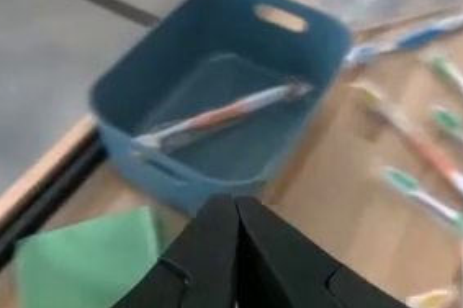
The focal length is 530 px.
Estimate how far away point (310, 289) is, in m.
0.07
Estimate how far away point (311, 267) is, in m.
0.07
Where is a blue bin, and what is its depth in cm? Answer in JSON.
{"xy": [242, 41], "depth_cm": 50.0}
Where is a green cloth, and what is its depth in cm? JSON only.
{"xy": [82, 262], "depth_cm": 36.1}
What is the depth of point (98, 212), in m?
0.41
